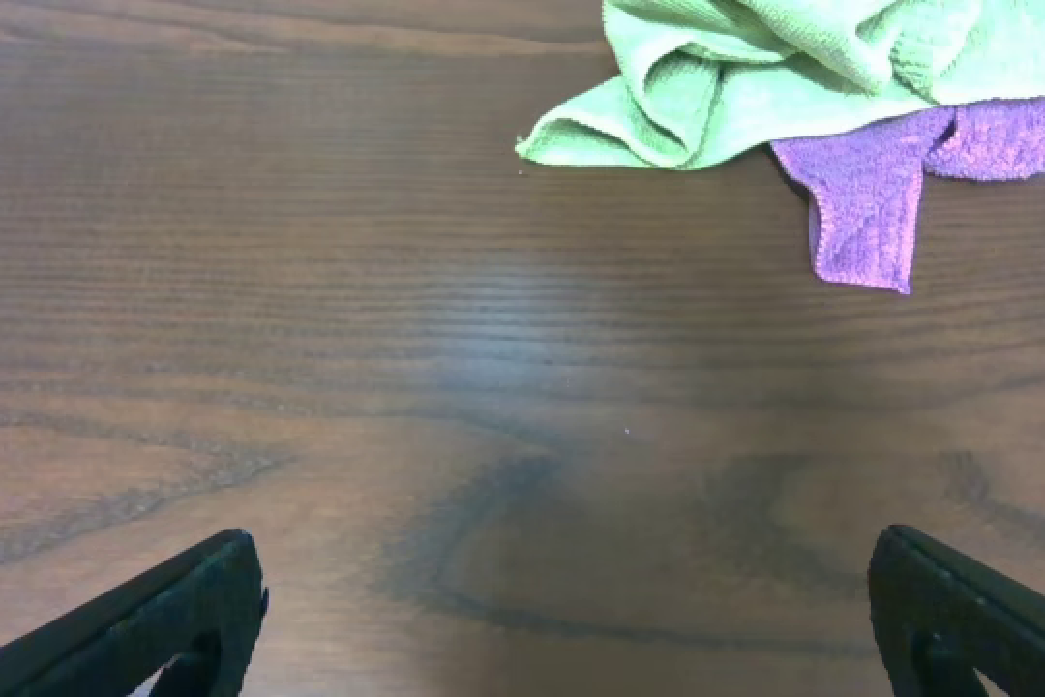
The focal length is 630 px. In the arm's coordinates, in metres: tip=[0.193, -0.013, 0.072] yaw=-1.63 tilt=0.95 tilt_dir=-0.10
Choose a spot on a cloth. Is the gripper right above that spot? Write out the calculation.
Cloth: pixel (747, 70)
Spot straight below the gripper: (534, 631)
Error right in the image ≈ 0.079 m
Error up in the image ≈ 0.204 m
Image right, in the arm's axes = (cos(yaw), sin(yaw)) = (cos(-1.63), sin(-1.63)) = (-0.059, -0.998)
Image up, in the arm's axes = (-sin(yaw), cos(yaw)) = (0.998, -0.059)
Move = error right * image right + error up * image up = 0.079 * (-0.059, -0.998) + 0.204 * (0.998, -0.059) = (0.199, -0.091) m
Goal = tip + move = (0.193, -0.013) + (0.199, -0.091) = (0.392, -0.104) m
Distance to move = sqrt(0.199^2 + (-0.091)^2) = 0.219 m
Lined up (within 0.02 m)? 0.219 >= 0.02, so no
